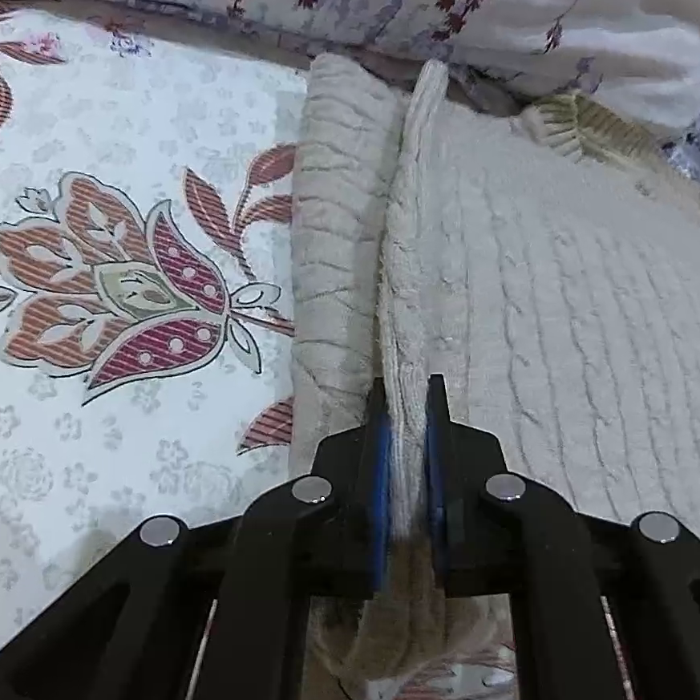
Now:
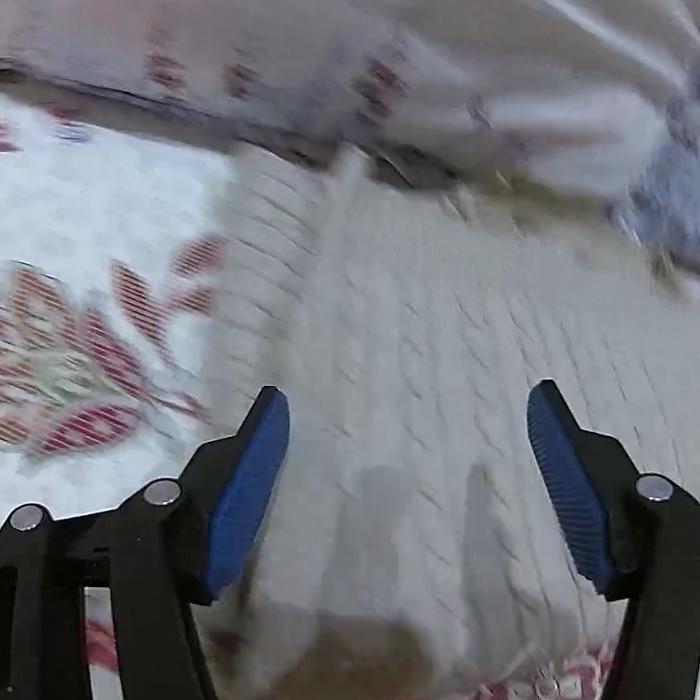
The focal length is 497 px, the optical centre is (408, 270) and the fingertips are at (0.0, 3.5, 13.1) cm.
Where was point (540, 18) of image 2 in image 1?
out of view
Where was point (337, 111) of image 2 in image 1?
[411, 26]
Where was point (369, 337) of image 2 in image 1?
[465, 250]
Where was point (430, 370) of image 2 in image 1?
[527, 287]
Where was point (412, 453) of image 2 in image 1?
[517, 371]
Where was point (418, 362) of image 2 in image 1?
[515, 278]
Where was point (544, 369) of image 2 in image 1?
[629, 290]
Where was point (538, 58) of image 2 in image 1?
out of view
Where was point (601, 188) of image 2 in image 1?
[665, 123]
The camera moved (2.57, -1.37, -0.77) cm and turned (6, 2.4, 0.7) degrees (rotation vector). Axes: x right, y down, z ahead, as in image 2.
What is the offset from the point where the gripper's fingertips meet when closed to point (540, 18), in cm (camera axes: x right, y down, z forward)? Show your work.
Same point in image 1: out of view, so can't triangulate
Estimated depth ≈ 21.1 cm
Right of the camera ≈ 6.3 cm
Down from the camera ≈ -12.2 cm
Offset = (right, down, depth) − fingertips = (6.3, -12.2, 21.1) − (0.0, 3.5, 13.1) = (6.3, -15.7, 8.0) cm
Would the fingertips close on that exact spot? no
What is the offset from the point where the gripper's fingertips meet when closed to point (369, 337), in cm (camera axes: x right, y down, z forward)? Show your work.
Same point in image 1: (465, 250)
Lens distortion: small
Corrected for the turn = (465, 250) rotated by (-6, -2.4, -0.7) degrees = (444, 302)
Shift in x = 444 − 369 = 75 px
Pixels from centre = 444 − 408 = 36 px
Depth = (focal length × move right − pixels from centre × move ahead) / shift = (497 × 2.57 − 36 × (-0.77)) / 75 = (1277.29 − (-27.72)) / 75 = 1305.01 / 75 = 17.4 cm
Right of the camera = (x − centre x) × depth / focal length = (369 − 408) × 17.4 / 497 = -1.4 cm
Down from the camera = (y − centre y) × depth / focal length = (337 − 270) × 17.4 / 497 = 2.3 cm
Offset = (right, down, depth) − fingertips = (-1.4, 2.3, 17.4) − (0.0, 3.5, 13.1) = (-1.4, -1.2, 4.3) cm
Would the fingertips close on that exact spot? no
